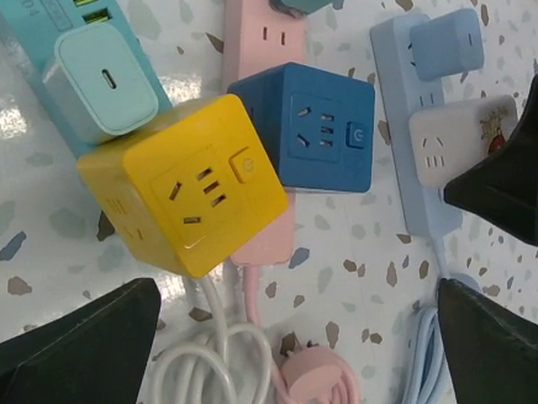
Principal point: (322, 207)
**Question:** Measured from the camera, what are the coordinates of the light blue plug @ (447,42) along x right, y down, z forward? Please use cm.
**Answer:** [8.8, -11.6, 33.6]

